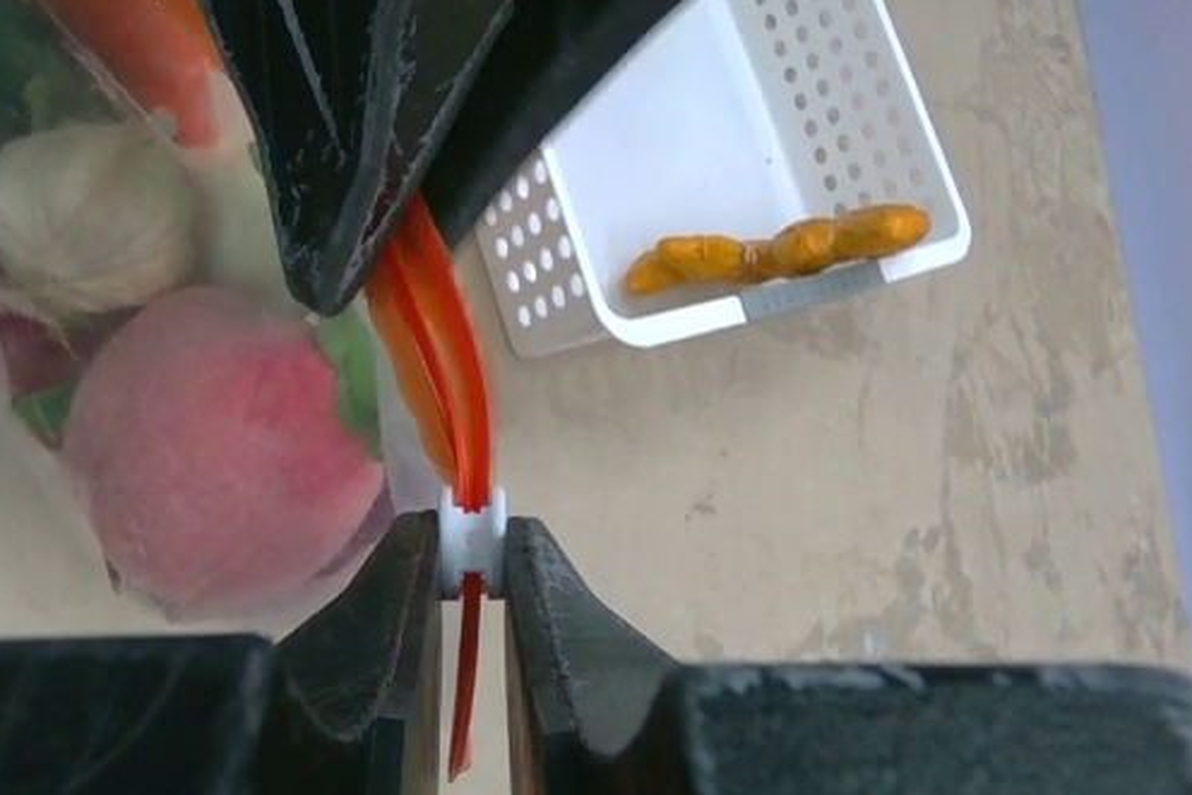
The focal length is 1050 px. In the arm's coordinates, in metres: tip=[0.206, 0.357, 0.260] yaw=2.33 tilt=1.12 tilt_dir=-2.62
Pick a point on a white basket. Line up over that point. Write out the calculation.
White basket: pixel (753, 126)
Spot straight below the gripper: (301, 568)
Gap right in the image ≈ 0.274 m
Gap up in the image ≈ 0.235 m
Image right, in the arm's axes = (cos(yaw), sin(yaw)) = (cos(2.33), sin(2.33)) = (-0.688, 0.725)
Image up, in the arm's axes = (-sin(yaw), cos(yaw)) = (-0.725, -0.688)
Move = gap right × image right + gap up × image up = 0.274 × (-0.688, 0.725) + 0.235 × (-0.725, -0.688) = (-0.359, 0.037) m
Goal = tip + move = (0.206, 0.357) + (-0.359, 0.037) = (-0.153, 0.394) m
Length of the move = √((-0.359)² + 0.037²) = 0.361 m
Lined up before the move (within 0.02 m)? 0.361 ≥ 0.02, so no
